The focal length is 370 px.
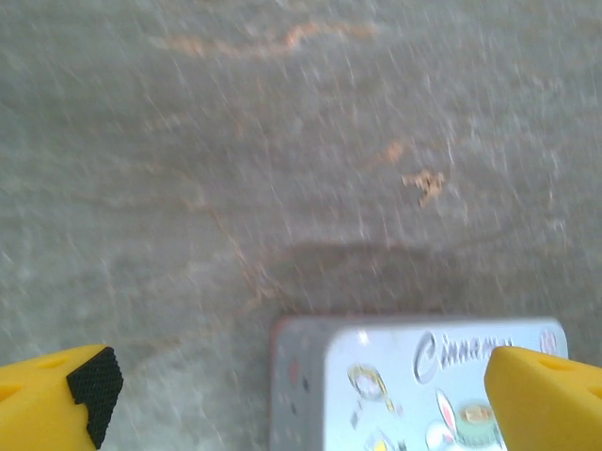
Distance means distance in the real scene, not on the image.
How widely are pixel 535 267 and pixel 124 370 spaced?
351 millimetres

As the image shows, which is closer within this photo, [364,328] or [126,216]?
[364,328]

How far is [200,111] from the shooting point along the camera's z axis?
9.08 inches

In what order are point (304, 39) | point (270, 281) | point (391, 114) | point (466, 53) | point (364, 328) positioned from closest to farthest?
point (364, 328)
point (270, 281)
point (304, 39)
point (391, 114)
point (466, 53)

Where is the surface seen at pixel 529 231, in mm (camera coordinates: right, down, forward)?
(220, 5, 347)

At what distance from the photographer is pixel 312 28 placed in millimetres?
274

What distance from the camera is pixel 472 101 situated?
33.8 centimetres

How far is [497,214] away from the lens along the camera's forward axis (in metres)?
0.331

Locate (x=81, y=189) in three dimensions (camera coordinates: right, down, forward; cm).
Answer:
(-11.6, -2.0, 19.8)

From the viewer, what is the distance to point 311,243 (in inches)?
9.86

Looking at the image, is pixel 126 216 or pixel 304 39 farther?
pixel 304 39

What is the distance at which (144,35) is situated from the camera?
222 millimetres

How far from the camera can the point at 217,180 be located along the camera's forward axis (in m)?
0.229

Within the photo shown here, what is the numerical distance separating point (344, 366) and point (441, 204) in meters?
0.189

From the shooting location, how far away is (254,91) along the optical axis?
0.248 meters

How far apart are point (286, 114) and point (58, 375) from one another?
0.705 ft

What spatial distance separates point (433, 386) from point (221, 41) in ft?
0.791

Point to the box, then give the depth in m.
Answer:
[395, 376], 0.175 m
